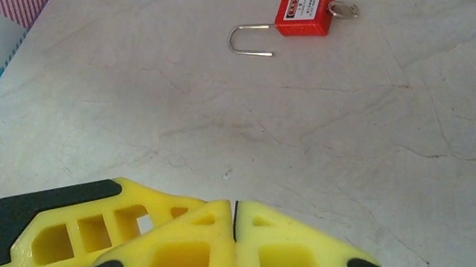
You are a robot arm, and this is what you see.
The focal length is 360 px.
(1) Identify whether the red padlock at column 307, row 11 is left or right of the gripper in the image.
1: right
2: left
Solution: 1
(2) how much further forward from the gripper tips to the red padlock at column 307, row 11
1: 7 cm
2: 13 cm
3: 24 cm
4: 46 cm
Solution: 3
